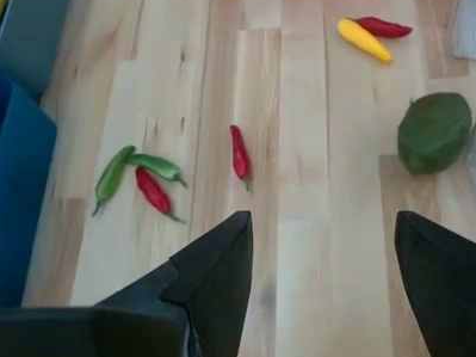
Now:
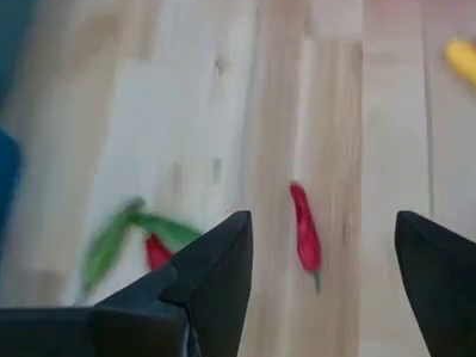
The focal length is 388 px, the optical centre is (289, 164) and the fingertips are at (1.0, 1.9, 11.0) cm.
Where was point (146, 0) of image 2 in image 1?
[133, 19]
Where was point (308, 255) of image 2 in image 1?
[242, 171]
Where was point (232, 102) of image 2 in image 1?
[191, 79]
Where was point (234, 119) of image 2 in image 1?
[193, 91]
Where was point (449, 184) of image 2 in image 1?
[340, 116]
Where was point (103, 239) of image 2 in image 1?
[109, 174]
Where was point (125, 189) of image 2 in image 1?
[123, 142]
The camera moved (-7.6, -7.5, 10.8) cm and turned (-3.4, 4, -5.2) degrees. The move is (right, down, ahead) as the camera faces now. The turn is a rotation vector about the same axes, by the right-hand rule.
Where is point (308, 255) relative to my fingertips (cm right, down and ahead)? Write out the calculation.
Same point in image 1: (242, 171)
Lens distortion: small
With the camera's turn undone = (242, 171) rotated by (3.4, -4, 5.2) degrees = (215, 142)
Disparity in y = 142 − 255 = -113 px
Pixels from centre = 142 − 164 = -22 px
Depth = (focal length × move down − pixels from centre × move ahead) ÷ disparity = (388 × (-7.5) − (-22) × 10.8) ÷ (-113) = (-2910 − (-237.6)) ÷ (-113) = -2672.4 ÷ (-113) = 23.6 cm
Right of the camera = (x − centre x) × depth ÷ focal length = (308 − 289) × 23.6 ÷ 388 = 1.2 cm
Down from the camera = (y − centre y) × depth ÷ focal length = (255 − 164) × 23.6 ÷ 388 = 5.5 cm
Offset = (right, down, depth) − fingertips = (1.2, 5.5, 23.6) − (1.0, 1.9, 11.0) = (0.2, 3.6, 12.6) cm
Between the fingers? no
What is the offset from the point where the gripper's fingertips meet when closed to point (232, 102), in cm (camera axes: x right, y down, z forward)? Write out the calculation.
Same point in image 1: (191, 79)
Lens distortion: small
With the camera's turn undone = (191, 79) rotated by (3.4, -4, 5.2) degrees = (169, 42)
Disparity in x = 169 − 232 = -63 px
Pixels from centre = 169 − 289 = -120 px
Depth = (focal length × move right − pixels from centre × move ahead) ÷ disparity = (388 × (-7.6) − (-120) × 10.8) ÷ (-63) = (-2948.8 − (-1296)) ÷ (-63) = -1652.8 ÷ (-63) = 26.2 cm
Right of the camera = (x − centre x) × depth ÷ focal length = (232 − 289) × 26.2 ÷ 388 = -3.8 cm
Down from the camera = (y − centre y) × depth ÷ focal length = (102 − 164) × 26.2 ÷ 388 = -4.2 cm
Offset = (right, down, depth) − fingertips = (-3.8, -4.2, 26.2) − (1.0, 1.9, 11.0) = (-4.8, -6.1, 15.2) cm
Between the fingers? no
